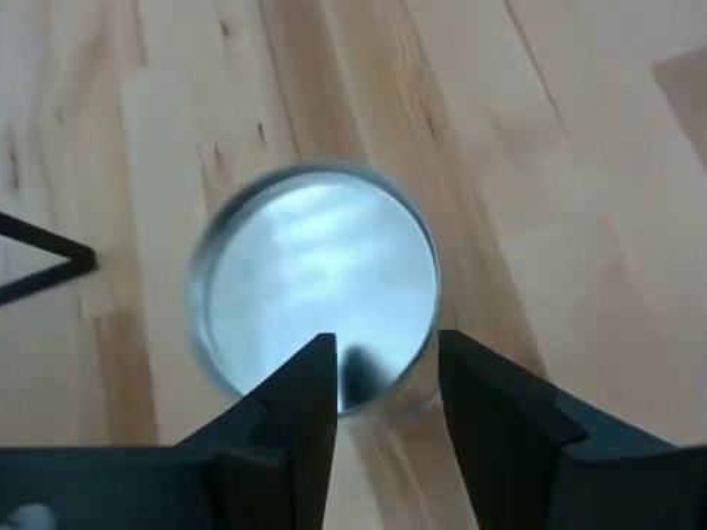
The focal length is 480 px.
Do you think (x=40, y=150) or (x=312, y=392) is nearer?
(x=312, y=392)

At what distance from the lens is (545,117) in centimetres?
22.0

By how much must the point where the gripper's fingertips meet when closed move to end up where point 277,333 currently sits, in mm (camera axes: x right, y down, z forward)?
(-29, -1, 26)

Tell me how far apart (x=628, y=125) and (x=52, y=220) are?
304mm

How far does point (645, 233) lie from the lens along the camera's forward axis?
19.6 centimetres

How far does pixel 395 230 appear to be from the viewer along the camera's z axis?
13.5 centimetres

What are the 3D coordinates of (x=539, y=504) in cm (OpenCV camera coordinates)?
(2.5, 3.2, 6.3)

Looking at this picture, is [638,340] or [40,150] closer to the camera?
[638,340]

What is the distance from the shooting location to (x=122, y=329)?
0.791 ft

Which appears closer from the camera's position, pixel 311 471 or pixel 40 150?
pixel 311 471

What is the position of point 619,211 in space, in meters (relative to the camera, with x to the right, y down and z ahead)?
(0.111, -0.022, 0.201)

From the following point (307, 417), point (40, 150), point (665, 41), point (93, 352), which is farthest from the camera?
point (40, 150)

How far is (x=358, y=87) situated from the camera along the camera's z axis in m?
0.248

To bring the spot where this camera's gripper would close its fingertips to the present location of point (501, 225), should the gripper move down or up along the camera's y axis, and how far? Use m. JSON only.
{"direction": "up", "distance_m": 0.037}

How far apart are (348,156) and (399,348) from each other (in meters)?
0.134

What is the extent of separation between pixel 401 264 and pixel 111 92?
24.9cm

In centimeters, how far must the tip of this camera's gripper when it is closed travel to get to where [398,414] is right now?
10.0

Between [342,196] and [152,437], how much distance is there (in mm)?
159

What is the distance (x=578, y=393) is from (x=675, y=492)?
0.523 feet

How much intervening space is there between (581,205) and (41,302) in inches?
10.96

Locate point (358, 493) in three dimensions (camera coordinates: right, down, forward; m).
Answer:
(0.002, 0.094, 0.194)

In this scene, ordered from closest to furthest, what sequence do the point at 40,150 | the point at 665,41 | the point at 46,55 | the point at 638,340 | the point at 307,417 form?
the point at 307,417 < the point at 638,340 < the point at 665,41 < the point at 40,150 < the point at 46,55

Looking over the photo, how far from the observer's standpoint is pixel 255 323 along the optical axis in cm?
13.8

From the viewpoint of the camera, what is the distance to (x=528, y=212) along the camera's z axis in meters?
0.210

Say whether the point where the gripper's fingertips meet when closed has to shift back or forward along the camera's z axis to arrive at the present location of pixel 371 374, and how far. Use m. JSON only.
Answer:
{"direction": "forward", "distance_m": 0.018}

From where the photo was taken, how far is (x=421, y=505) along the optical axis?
18.7 centimetres

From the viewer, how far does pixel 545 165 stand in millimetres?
214
